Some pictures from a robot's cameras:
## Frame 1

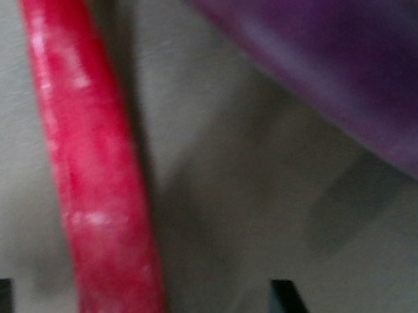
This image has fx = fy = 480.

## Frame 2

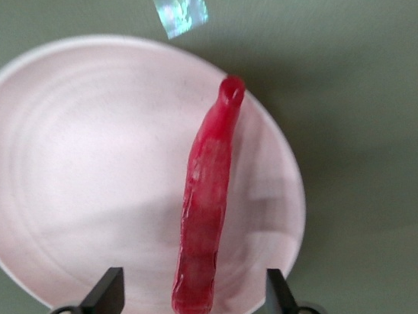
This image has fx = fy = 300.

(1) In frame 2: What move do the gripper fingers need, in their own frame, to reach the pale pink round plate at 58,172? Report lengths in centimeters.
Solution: 8.5 left, 5.8 up, 2.1 forward
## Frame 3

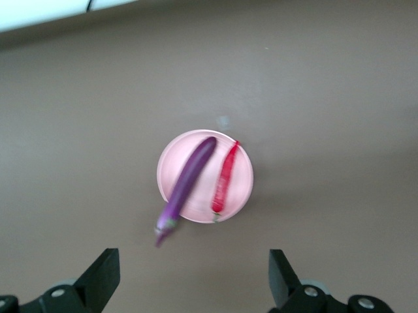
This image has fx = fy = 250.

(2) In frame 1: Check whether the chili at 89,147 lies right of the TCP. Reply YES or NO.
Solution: NO
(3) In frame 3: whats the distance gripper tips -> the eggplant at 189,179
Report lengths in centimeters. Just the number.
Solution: 34.7
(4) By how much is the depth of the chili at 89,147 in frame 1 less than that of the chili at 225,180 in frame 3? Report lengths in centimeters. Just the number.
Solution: 39.1
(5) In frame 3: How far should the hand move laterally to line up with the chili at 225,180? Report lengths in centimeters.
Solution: 4.0 right
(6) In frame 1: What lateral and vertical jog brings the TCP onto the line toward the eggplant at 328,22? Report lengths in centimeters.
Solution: 4.6 right, 8.7 up
